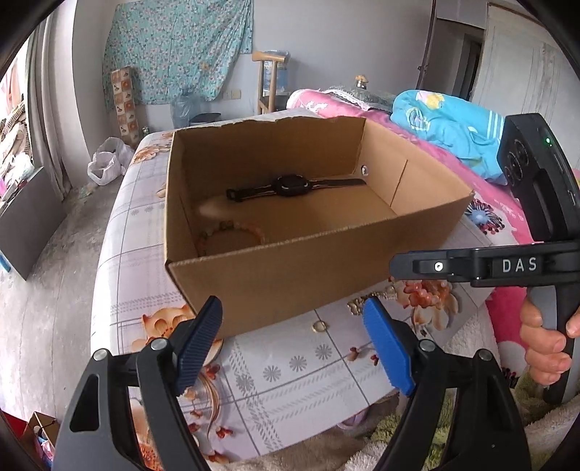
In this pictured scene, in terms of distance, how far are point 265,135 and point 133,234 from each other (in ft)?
0.748

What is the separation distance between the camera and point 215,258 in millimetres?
101

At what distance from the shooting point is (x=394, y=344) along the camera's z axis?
0.243 ft

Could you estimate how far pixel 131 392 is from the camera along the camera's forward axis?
4.80 inches

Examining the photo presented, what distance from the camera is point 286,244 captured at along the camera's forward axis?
113 mm

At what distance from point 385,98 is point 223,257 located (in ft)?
3.516

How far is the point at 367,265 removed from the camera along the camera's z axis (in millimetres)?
175

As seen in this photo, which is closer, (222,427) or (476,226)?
(222,427)

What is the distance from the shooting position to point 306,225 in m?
0.282

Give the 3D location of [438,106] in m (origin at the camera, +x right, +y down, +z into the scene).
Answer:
(0.573, -0.532, 0.593)

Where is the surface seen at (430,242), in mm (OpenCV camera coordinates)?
(154, -2, 210)

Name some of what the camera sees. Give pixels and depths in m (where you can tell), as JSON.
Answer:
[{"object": "floral cloth", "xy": [174, 47]}, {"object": "blue blanket", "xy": [446, 134], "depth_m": 0.526}, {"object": "flower-print sheet", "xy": [290, 366], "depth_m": 0.166}, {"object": "pink quilt", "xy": [504, 203]}, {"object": "wooden chair", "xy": [266, 80]}]

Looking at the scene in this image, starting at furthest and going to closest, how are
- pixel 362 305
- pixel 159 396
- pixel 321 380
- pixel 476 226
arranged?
pixel 476 226 > pixel 362 305 > pixel 321 380 > pixel 159 396

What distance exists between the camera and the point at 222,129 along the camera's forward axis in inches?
10.14

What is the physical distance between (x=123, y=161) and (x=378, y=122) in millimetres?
1582

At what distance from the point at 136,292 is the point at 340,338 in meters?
0.211

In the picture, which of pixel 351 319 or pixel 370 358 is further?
pixel 351 319

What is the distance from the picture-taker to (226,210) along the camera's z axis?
0.287 metres
